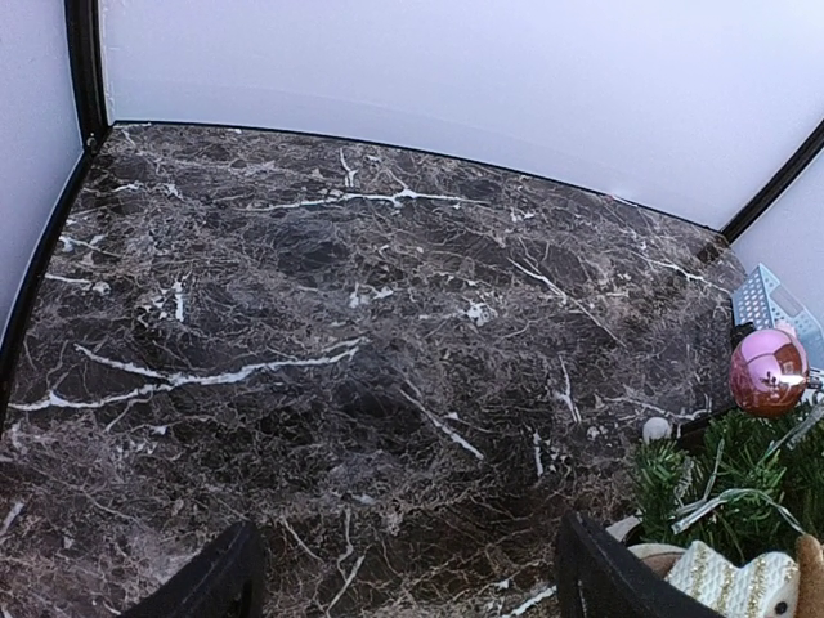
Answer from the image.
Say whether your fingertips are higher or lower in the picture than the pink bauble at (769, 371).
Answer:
Lower
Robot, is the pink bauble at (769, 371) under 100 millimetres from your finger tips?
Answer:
No
